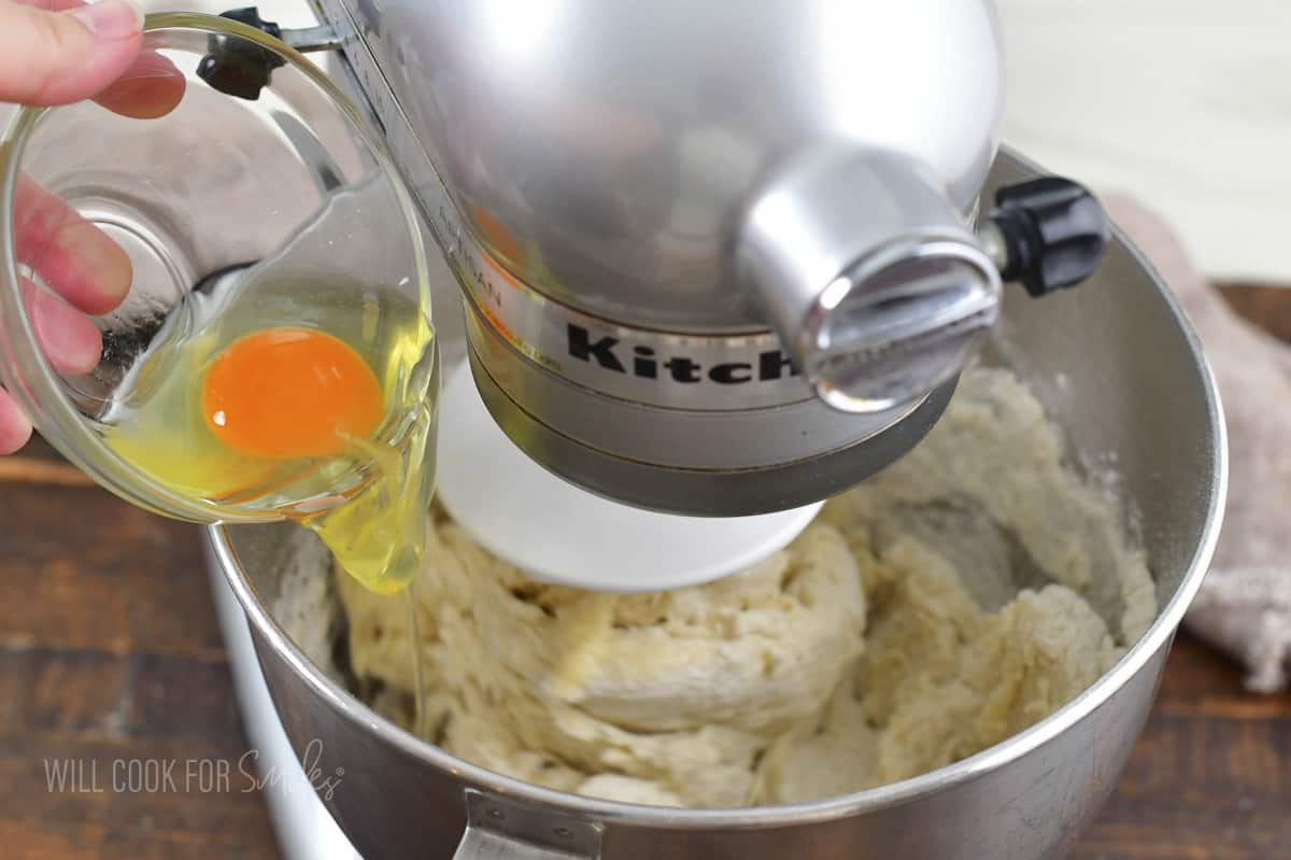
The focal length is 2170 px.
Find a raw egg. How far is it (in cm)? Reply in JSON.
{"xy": [289, 394], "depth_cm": 46.8}
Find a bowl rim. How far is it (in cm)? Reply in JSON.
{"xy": [824, 806], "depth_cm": 43.1}
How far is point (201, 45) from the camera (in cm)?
45.2
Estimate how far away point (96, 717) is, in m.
0.615
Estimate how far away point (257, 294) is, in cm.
48.1
